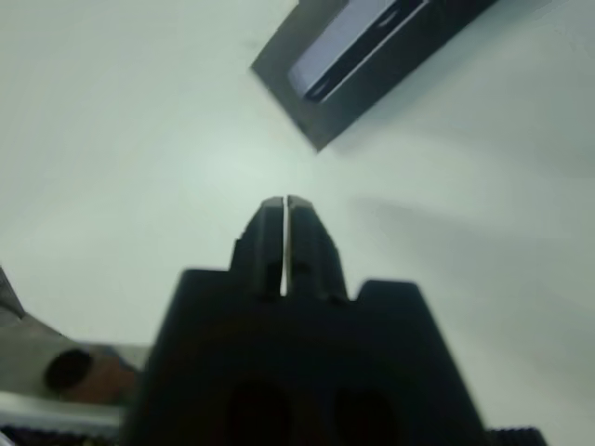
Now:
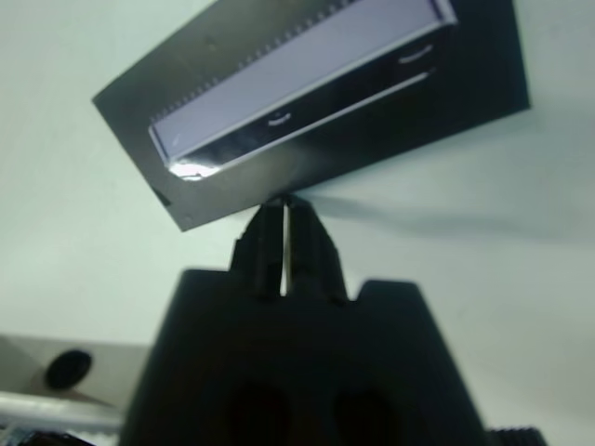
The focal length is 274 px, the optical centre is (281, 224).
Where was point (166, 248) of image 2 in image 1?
[230, 127]
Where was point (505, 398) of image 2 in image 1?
[507, 287]
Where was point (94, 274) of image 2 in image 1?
[164, 156]
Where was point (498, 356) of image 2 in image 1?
[504, 235]
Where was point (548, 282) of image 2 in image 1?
[551, 152]
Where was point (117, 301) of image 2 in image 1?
[178, 184]
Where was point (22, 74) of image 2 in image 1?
out of view
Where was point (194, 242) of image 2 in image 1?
[254, 119]
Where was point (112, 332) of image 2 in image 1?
[167, 218]
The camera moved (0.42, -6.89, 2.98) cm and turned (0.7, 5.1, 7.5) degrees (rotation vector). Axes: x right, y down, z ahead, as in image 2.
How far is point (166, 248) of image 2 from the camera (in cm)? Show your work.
Same point in image 1: (230, 127)
Lens distortion: small
Without the rotation = (230, 127) rotated by (-0.7, -5.1, -7.5) degrees = (192, 138)
Shift in y = 138 - 248 = -110 px
Pixels from centre = 138 - 224 = -86 px
Depth = (focal length * move down - pixels from centre * move ahead) / shift = (274 * (-6.89) - (-86) * 2.98) / (-110) = (-1887.86 - (-256.28)) / (-110) = -1631.58 / (-110) = 14.8 cm
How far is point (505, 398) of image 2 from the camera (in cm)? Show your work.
Same point in image 1: (507, 287)
Lens distortion: small
Without the rotation = (507, 287) rotated by (-0.7, -5.1, -7.5) degrees = (475, 260)
Shift in y = 260 - 398 = -138 px
Pixels from centre = 260 - 224 = 36 px
Depth = (focal length * move down - pixels from centre * move ahead) / shift = (274 * (-6.89) - 36 * 2.98) / (-138) = (-1887.86 - 107.28) / (-138) = -1995.14 / (-138) = 14.5 cm
